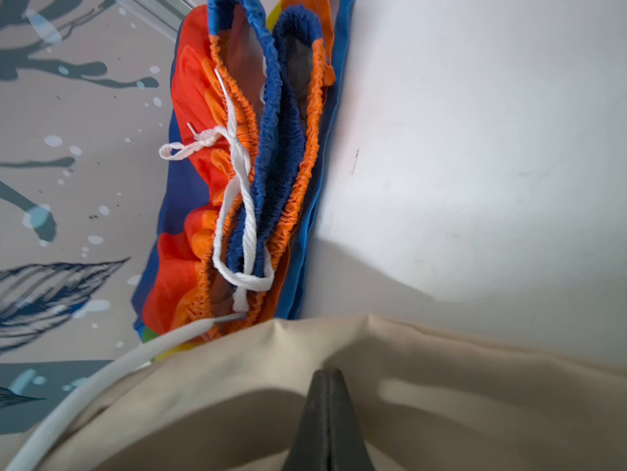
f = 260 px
Input: Tell which is farther away: the beige cloth located at (x=482, y=407) or the rainbow shorts located at (x=197, y=244).
Output: the rainbow shorts
Input: Depth order question: does the point at (x=298, y=88) come after the point at (x=430, y=48) going away from the camera?
Output: yep
Input: In three-dimensional space, how far apart are the rainbow shorts located at (x=197, y=244) and the beige cloth located at (x=482, y=407)?
Output: ~16.0 cm
Input: Find the depth of the point at (x=318, y=161).
Output: ~15.2 cm
Input: Any idea how far the point at (x=430, y=48) is from the point at (x=476, y=182)?
Output: ~7.1 cm
Input: Report the depth value at the point at (x=413, y=231).
Output: ~10.3 cm
Input: What distance separates the point at (x=412, y=66) from the camera?
Output: ~12.5 cm
Input: the camera and the point at (x=476, y=182) less than 5 cm apart?
Output: nope
